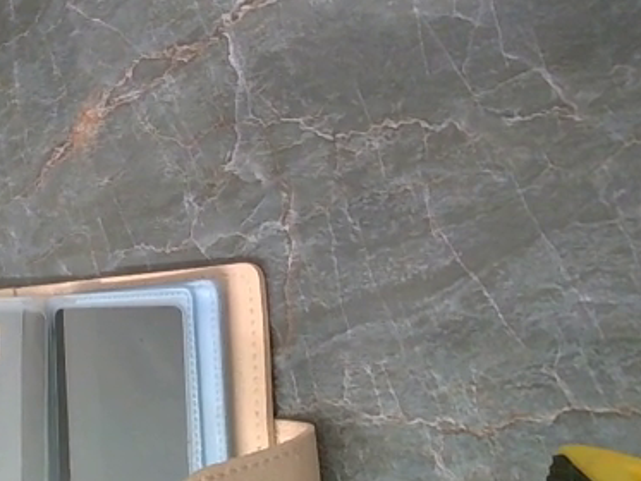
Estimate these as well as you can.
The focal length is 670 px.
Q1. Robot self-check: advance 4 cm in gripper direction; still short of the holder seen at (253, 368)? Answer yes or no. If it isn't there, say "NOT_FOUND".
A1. yes

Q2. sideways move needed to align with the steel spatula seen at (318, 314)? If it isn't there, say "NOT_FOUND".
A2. NOT_FOUND

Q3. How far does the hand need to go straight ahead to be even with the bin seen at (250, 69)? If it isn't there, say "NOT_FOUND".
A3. NOT_FOUND

